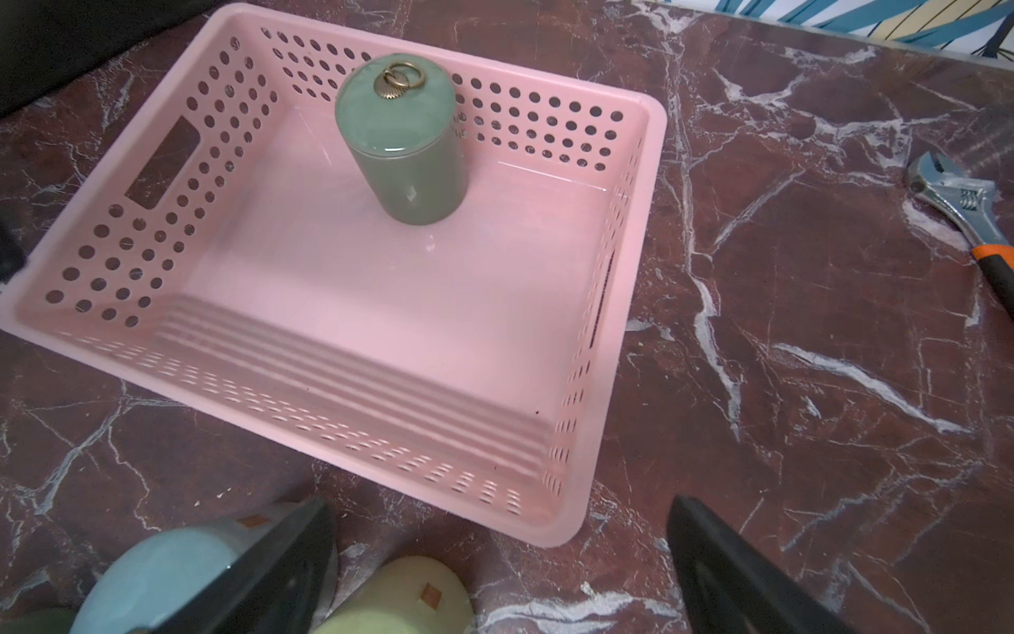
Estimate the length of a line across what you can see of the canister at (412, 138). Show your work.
Physical size ≈ 6.9 cm
Opposite edges: (350, 148), (456, 131)
Size in the image = √((456 - 350)² + (148 - 131)²) = 107 px
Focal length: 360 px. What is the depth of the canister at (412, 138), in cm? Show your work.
Distance = focal length × physical size / size in the image = 360 × 6.9 / 107 = 23.2 cm
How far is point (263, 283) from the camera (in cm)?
29.0
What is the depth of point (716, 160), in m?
0.32
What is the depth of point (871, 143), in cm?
31.8
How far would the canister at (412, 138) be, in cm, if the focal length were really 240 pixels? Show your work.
Distance = focal length × physical size / size in the image = 240 × 6.9 / 107 = 15.5 cm
